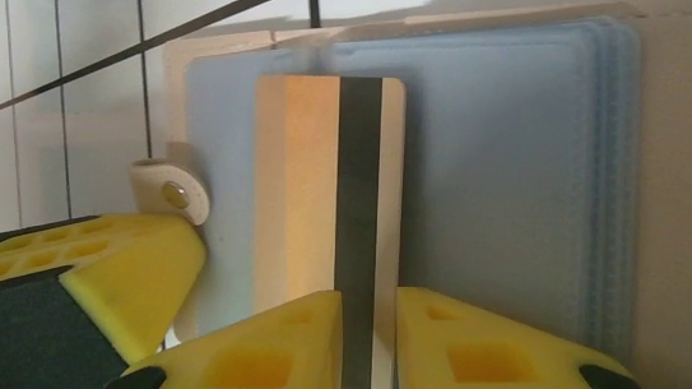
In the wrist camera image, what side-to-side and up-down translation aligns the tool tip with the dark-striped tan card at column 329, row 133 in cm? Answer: left: 0.8 centimetres and up: 2.7 centimetres
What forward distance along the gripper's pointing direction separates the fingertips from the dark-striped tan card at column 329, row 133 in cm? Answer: about 2.0 centimetres
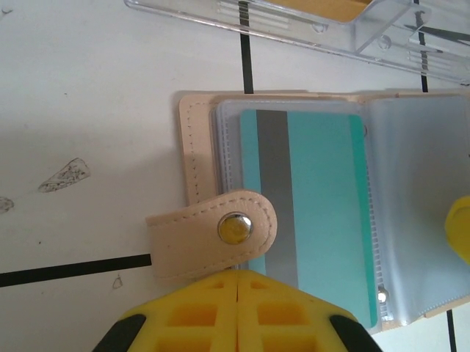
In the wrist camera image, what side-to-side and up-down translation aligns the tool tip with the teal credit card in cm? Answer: right: 2.5 centimetres and up: 2.9 centimetres
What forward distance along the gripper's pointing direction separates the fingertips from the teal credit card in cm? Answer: about 3.2 centimetres
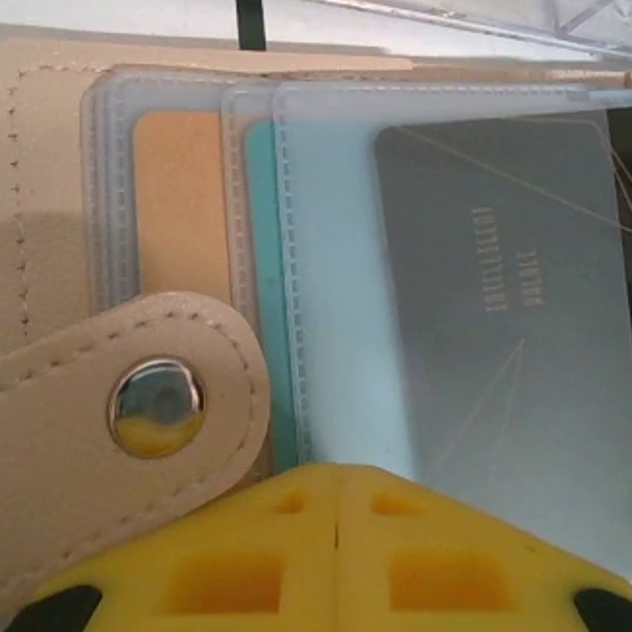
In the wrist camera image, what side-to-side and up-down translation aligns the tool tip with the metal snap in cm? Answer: left: 2.0 centimetres and up: 1.7 centimetres
